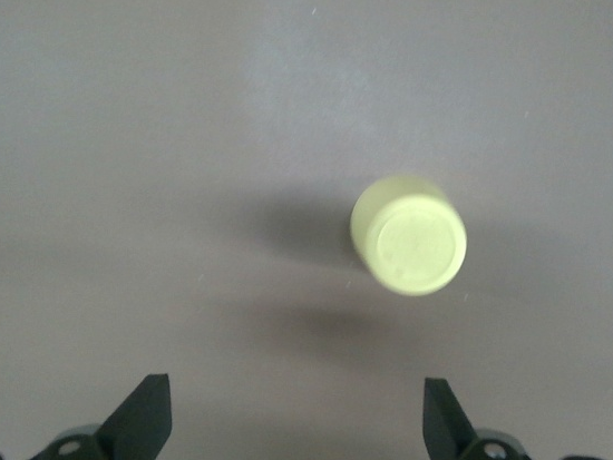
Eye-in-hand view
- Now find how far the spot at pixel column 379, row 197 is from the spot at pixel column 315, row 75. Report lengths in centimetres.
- 10.4 centimetres
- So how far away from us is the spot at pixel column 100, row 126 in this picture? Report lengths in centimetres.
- 32.8 centimetres
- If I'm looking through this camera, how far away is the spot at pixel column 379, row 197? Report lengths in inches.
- 10.6 inches
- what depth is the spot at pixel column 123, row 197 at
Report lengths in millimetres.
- 335 millimetres
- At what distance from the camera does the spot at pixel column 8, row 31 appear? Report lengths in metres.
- 0.325 metres
